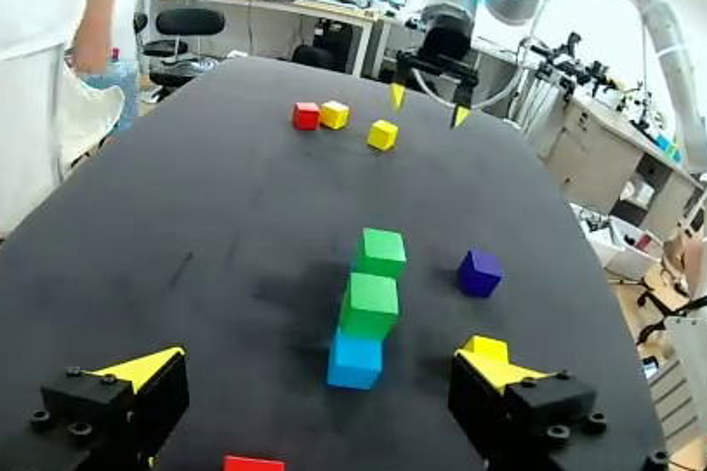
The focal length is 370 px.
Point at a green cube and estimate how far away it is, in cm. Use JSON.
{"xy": [367, 317], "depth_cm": 21.8}
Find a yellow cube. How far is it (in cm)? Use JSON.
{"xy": [332, 113], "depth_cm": 52.6}
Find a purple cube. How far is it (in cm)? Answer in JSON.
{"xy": [480, 273], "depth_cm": 30.5}
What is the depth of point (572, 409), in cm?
5.9
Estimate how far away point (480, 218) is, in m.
0.427
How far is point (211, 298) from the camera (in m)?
0.271
